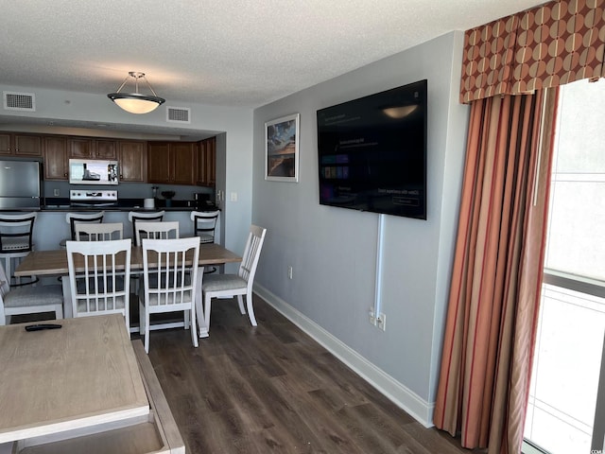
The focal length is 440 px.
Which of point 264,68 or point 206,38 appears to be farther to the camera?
point 264,68

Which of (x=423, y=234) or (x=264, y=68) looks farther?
(x=264, y=68)

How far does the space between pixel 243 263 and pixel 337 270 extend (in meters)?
1.11

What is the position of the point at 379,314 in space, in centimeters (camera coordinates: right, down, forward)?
(55, 63, 315)

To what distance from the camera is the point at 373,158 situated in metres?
2.98

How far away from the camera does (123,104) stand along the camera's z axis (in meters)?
3.60

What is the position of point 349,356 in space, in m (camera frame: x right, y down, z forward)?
(0.37, 1.03, 3.53)

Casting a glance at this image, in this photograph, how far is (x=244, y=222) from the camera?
18.8 ft

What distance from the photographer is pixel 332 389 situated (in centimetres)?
314

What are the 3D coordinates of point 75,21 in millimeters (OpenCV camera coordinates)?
(-1292, -1168, 2504)

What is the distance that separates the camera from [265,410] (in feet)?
9.34

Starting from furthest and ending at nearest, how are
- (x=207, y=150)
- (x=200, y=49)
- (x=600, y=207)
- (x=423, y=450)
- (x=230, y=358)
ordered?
(x=207, y=150) > (x=230, y=358) > (x=200, y=49) > (x=423, y=450) > (x=600, y=207)

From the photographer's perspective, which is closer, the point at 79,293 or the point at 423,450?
the point at 423,450

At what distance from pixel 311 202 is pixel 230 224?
1.85 m

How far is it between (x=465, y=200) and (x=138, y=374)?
1.91 m

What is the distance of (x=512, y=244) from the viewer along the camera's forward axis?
2275 mm

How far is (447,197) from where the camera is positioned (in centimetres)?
258

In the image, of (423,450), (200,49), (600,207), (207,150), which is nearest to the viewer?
(600,207)

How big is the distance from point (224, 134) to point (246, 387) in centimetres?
343

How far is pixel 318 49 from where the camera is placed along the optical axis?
2.94m

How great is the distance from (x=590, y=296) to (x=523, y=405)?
64 centimetres

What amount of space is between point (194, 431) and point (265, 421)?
43cm

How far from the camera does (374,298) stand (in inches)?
126
